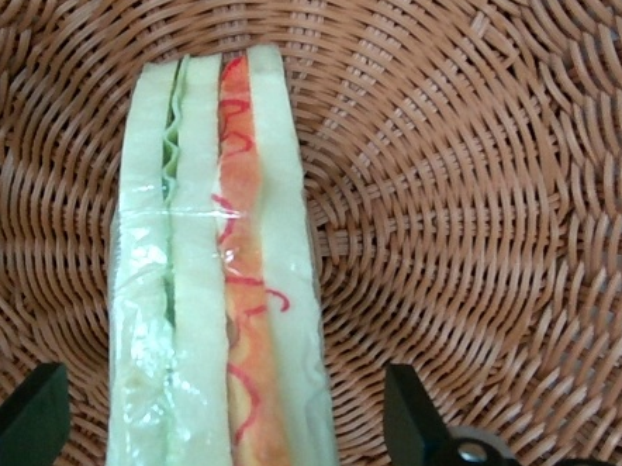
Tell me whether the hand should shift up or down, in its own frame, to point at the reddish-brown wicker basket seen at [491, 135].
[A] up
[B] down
[A] up
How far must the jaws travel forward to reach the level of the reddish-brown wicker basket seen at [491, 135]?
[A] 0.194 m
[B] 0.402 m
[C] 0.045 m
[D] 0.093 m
[C] 0.045 m
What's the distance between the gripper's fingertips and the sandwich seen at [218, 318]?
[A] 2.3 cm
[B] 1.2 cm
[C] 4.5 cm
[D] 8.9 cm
[C] 4.5 cm
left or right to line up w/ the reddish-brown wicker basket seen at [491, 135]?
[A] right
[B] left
[A] right
